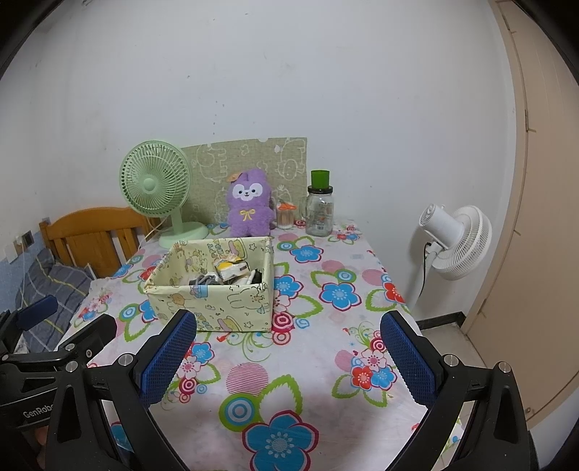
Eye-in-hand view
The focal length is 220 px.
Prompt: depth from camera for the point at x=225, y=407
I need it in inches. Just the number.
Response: 8.8

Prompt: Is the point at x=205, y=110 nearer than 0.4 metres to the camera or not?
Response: No.

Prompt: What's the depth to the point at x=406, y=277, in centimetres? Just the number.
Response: 92.5

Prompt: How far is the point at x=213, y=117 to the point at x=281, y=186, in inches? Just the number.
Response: 13.3

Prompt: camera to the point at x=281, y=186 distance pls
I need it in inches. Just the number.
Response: 29.0

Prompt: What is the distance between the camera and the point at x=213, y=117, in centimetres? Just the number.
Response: 61.5

